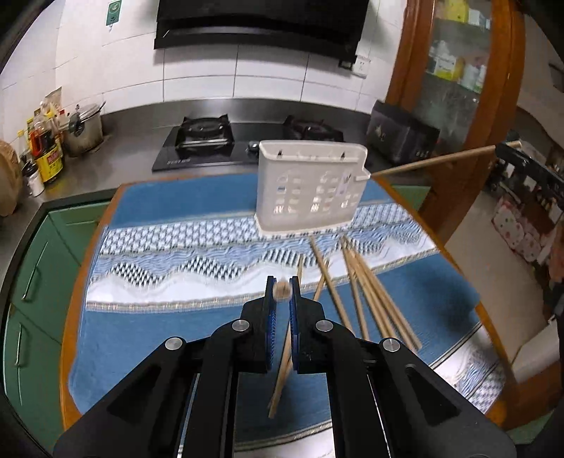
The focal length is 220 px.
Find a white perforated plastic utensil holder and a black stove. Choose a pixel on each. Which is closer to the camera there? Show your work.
White perforated plastic utensil holder: at (312, 185), depth ≈ 32.1 cm
Black stove: at (200, 142), depth ≈ 66.0 cm
Depths: 32.1 < 66.0
Closer: white perforated plastic utensil holder
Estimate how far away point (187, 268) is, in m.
0.29
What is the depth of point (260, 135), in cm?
79.2
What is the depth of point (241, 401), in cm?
17.7
